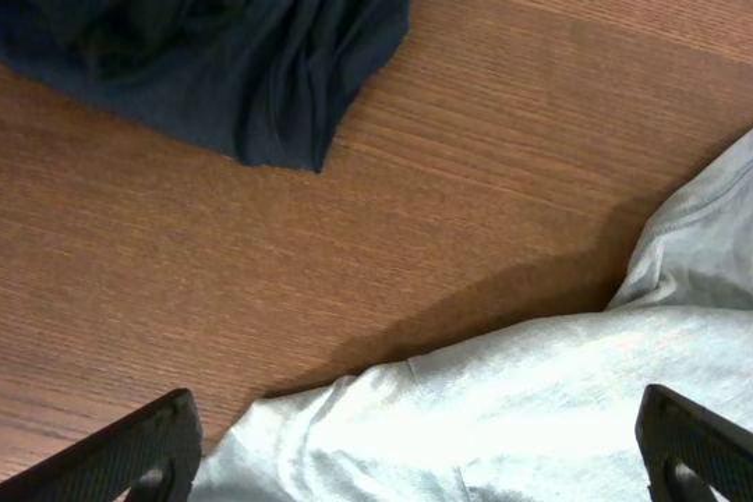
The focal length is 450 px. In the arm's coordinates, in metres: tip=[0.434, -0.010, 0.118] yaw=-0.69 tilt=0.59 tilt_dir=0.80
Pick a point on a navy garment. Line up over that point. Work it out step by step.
Navy garment: at (236, 74)
Going straight down, the gripper lands at: (403, 354)
Offset right in the picture: about -0.075 m
Offset up in the picture: about 0.121 m
Picture right, in the arm's axes = (cos(yaw), sin(yaw)) = (cos(-0.69), sin(-0.69)) = (0.771, -0.637)
Picture up, in the arm's axes = (-sin(yaw), cos(yaw)) = (0.637, 0.771)
Move = offset right * picture right + offset up * picture up = -0.075 * (0.771, -0.637) + 0.121 * (0.637, 0.771) = (0.019, 0.141) m
Goal = tip + move = (0.434, -0.010) + (0.019, 0.141) = (0.453, 0.131) m
Distance to move = sqrt(0.019^2 + 0.141^2) = 0.142 m
Lined up before moving (within 0.02 m)? 0.142 >= 0.02, so no
